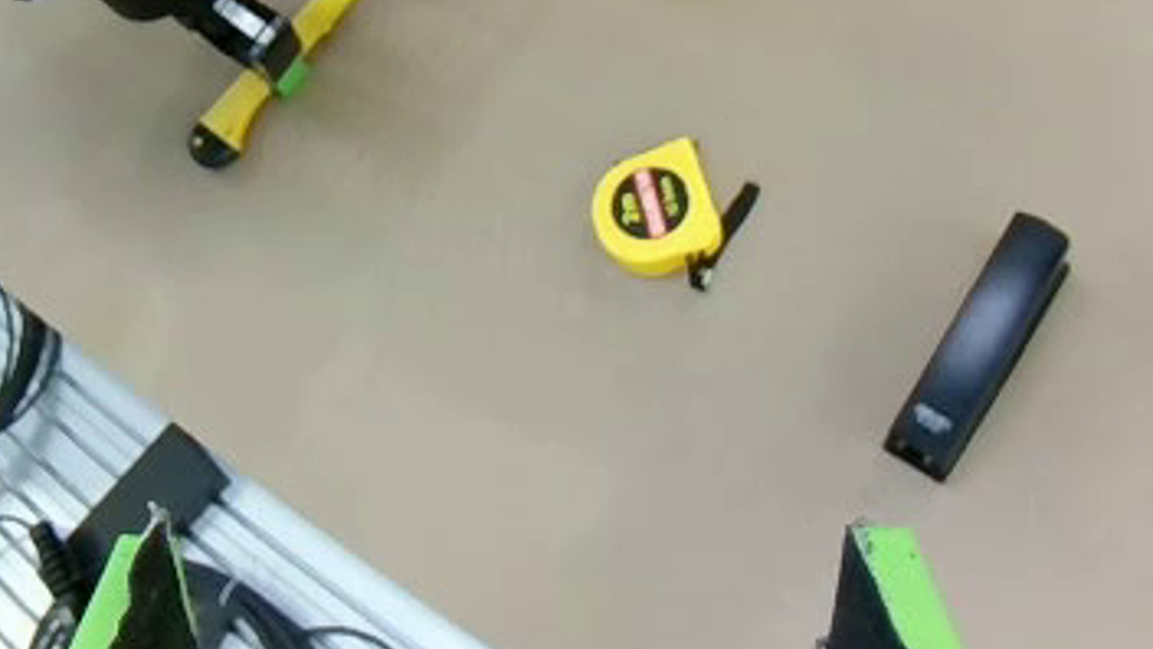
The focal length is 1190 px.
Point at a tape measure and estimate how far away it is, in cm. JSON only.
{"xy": [656, 224], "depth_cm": 56.1}
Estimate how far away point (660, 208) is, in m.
0.564
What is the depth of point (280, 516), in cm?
67.2
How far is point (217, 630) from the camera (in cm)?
65.3
